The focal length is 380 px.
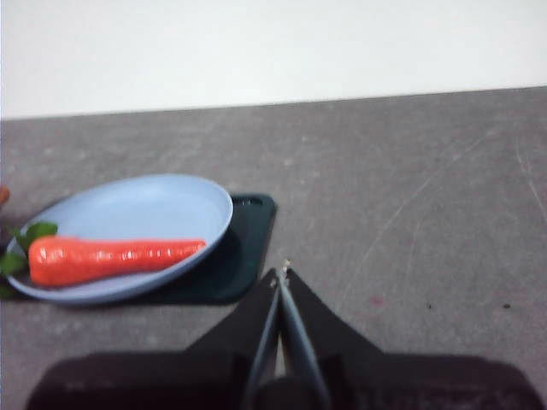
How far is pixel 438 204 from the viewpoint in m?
0.396

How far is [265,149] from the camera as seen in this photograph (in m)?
0.570

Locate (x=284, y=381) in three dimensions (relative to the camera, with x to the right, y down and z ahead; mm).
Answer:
(1, 45, 99)

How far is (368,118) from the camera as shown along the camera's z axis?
2.094 ft

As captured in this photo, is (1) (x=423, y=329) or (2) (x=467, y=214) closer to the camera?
(1) (x=423, y=329)

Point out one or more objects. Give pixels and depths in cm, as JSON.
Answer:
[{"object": "plate", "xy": [163, 206], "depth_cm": 41.6}, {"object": "carrot", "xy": [115, 259], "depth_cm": 31.3}]

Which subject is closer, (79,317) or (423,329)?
(423,329)

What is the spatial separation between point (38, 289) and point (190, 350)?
11.53 inches

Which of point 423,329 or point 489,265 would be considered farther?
point 489,265

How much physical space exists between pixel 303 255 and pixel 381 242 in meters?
0.073

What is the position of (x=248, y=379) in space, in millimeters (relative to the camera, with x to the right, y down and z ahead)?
(-6, 33, 73)

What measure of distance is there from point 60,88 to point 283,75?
0.456 metres

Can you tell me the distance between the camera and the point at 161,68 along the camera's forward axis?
0.746 m

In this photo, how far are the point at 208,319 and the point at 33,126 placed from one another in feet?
2.298

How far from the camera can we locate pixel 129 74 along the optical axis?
0.758 m

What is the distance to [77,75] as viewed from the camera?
770mm

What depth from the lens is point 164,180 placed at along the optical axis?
1.415 ft

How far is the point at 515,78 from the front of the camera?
2.255ft
